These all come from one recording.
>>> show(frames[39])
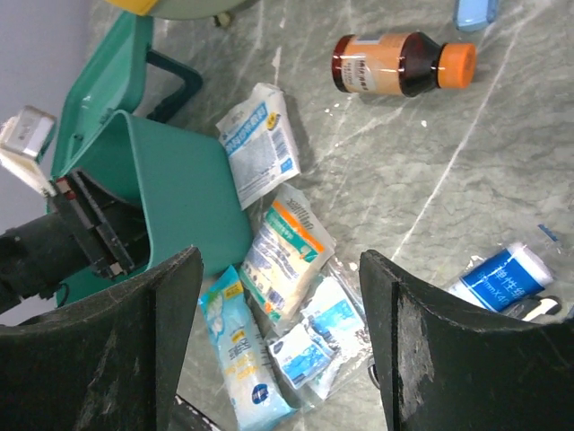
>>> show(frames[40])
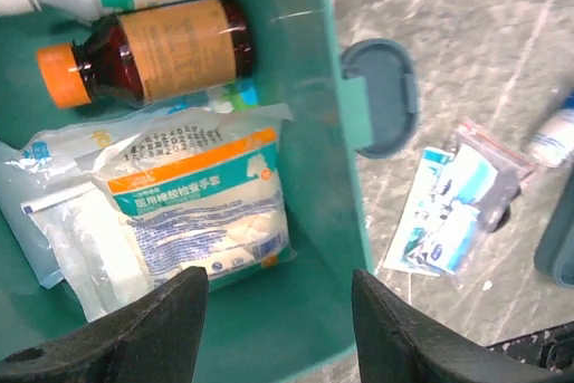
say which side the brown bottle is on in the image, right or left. left
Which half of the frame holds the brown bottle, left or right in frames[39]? right
